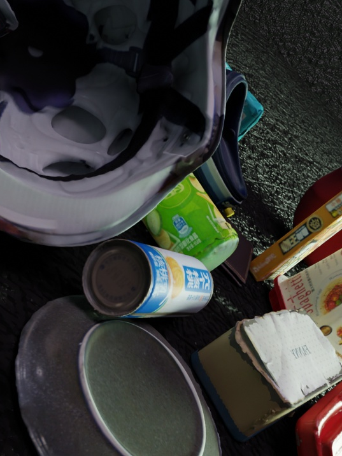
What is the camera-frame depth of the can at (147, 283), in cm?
45.2
